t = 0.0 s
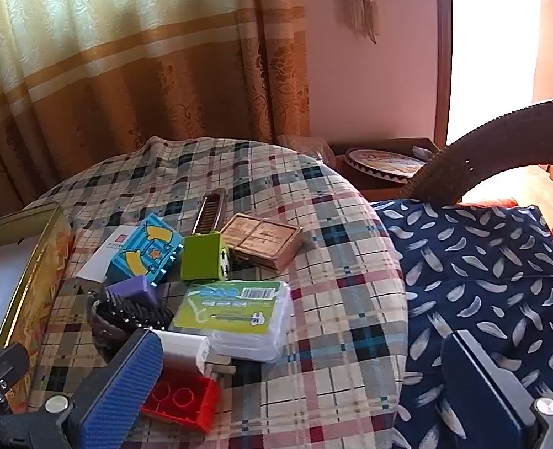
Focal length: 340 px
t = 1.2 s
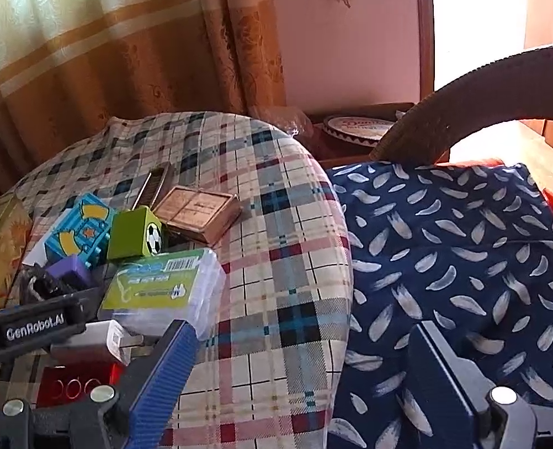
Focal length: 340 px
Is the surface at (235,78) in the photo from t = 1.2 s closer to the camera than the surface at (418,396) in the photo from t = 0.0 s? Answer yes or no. No
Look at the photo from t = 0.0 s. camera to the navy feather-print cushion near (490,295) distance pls 281 mm
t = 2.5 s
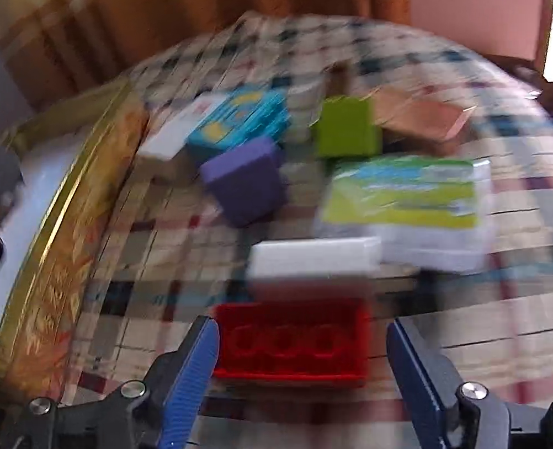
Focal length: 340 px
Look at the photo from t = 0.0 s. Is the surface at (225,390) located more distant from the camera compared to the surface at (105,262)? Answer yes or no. No
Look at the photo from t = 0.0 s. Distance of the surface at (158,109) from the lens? 704 mm
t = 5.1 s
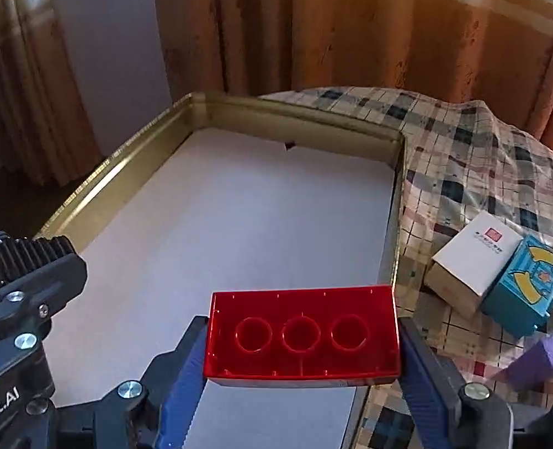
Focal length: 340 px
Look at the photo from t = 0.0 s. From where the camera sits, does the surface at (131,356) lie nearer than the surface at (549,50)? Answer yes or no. Yes
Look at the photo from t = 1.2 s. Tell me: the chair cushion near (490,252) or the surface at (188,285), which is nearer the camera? The surface at (188,285)
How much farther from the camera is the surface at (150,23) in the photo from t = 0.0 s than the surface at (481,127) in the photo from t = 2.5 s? 390 mm
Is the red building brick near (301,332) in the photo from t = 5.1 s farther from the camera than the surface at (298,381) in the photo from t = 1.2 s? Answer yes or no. No
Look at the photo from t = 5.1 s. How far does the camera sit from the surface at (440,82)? 557 mm
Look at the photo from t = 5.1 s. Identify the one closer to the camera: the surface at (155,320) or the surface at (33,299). The surface at (33,299)
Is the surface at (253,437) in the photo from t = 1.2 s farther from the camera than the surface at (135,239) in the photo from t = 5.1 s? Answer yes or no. No
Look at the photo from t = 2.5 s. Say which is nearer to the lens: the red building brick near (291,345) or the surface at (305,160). The red building brick near (291,345)
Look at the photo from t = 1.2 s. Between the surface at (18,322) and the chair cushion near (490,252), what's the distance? 337 mm
